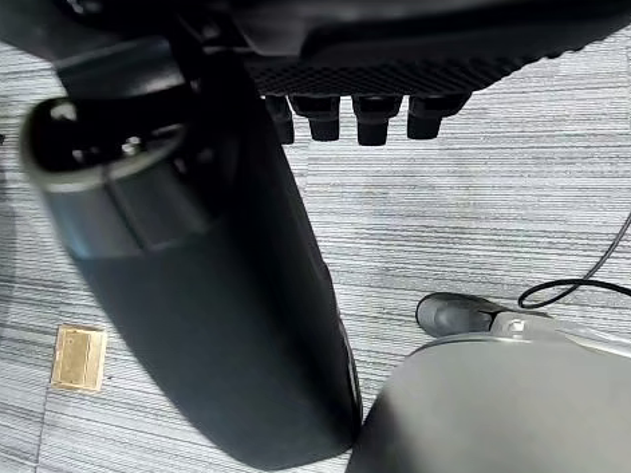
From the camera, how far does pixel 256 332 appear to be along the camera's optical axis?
0.235ft

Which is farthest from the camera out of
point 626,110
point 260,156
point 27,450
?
point 27,450

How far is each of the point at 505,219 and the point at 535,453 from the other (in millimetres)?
563

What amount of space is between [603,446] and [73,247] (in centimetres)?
11.9

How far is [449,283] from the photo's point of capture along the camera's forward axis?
24.05 inches

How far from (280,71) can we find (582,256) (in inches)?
24.70

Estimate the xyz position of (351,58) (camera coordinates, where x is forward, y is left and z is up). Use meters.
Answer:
(0.063, -0.006, 0.029)

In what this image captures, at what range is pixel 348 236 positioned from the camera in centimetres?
67.5

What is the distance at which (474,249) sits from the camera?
60.4cm

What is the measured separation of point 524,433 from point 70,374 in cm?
92.5

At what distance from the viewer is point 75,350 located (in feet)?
2.74

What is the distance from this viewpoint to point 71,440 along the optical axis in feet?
2.65

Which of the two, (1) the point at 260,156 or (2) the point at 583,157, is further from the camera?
(2) the point at 583,157

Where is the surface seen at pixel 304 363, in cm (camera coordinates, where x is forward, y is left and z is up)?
(8.0, 0.2, -2.5)

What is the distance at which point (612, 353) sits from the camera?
0.13m

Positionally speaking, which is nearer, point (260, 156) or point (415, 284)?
point (260, 156)

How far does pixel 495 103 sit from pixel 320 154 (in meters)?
0.30

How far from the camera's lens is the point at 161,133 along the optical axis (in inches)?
2.26

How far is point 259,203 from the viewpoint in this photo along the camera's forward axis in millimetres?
65

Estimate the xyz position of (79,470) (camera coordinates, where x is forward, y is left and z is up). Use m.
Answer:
(0.791, 0.427, -0.426)

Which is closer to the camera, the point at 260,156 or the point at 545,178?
the point at 260,156

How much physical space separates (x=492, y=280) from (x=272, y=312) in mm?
589

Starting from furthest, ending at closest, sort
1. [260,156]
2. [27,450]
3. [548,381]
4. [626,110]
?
[27,450] > [626,110] > [548,381] > [260,156]
